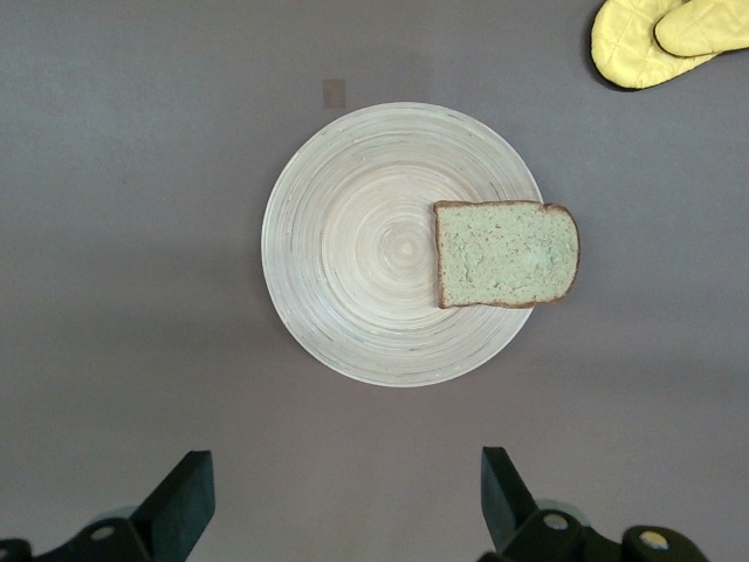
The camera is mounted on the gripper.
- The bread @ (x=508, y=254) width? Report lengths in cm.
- I'd say 14 cm.
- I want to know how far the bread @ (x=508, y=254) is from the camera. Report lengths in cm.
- Roughly 46 cm.
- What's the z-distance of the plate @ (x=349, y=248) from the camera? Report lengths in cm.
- Estimated at 51 cm.
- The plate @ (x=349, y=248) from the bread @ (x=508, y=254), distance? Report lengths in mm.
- About 171 mm, straight-line.
